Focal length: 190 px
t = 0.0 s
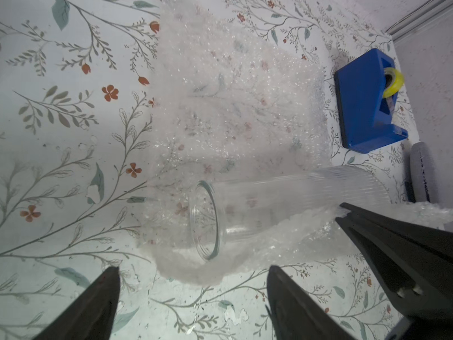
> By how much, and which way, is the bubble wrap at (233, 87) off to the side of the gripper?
Right 4.6 centimeters.
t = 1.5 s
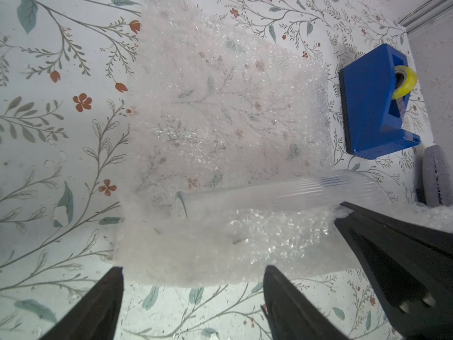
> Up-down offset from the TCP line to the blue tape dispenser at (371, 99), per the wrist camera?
Up 4.3 centimeters.
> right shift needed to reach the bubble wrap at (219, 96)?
Yes.
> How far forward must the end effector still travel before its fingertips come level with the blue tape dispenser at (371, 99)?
24.9 centimeters.
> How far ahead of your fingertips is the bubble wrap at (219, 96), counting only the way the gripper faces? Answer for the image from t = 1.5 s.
18.3 centimeters.
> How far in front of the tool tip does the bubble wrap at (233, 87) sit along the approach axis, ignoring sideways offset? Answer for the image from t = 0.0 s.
21.5 centimeters.
